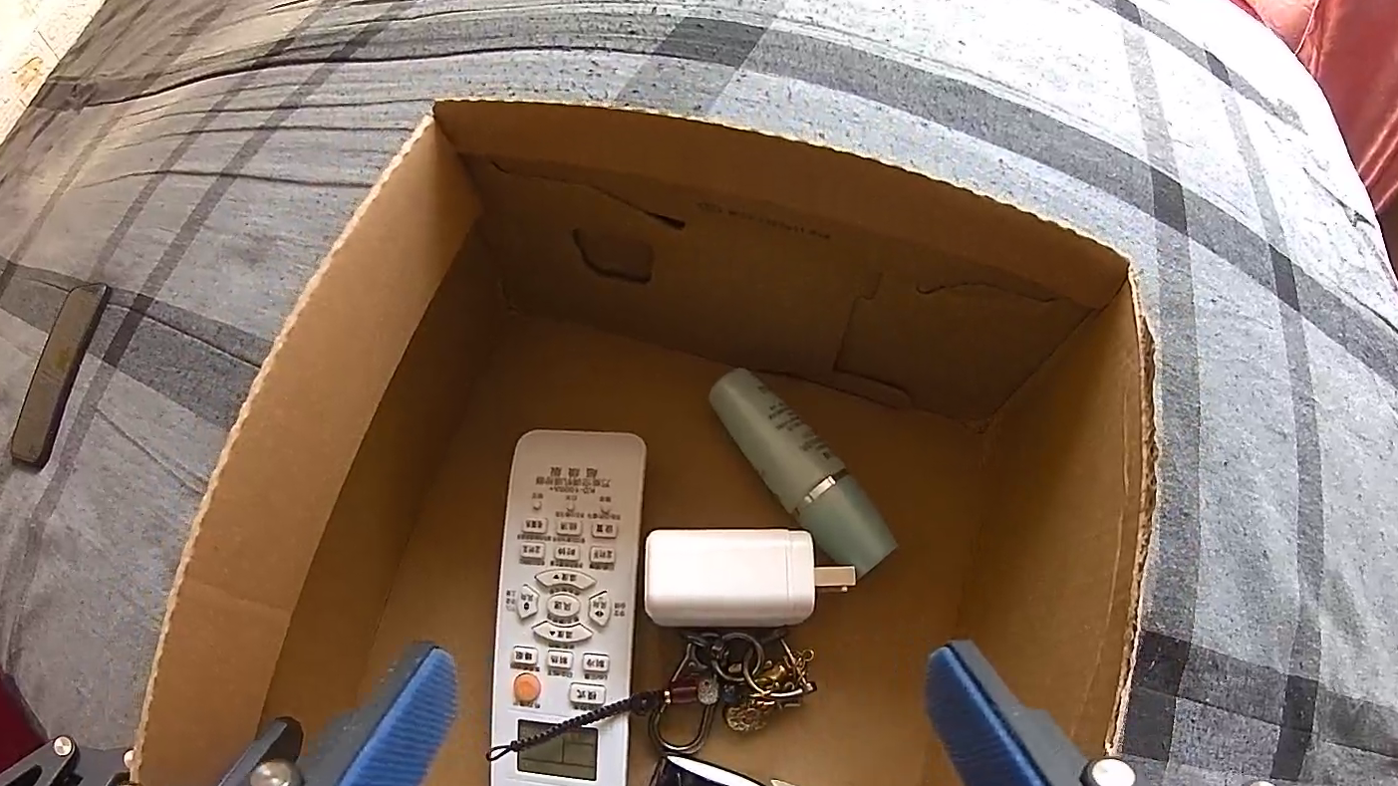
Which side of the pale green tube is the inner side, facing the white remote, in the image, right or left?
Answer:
left
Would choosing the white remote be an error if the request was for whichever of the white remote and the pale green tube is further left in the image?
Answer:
no
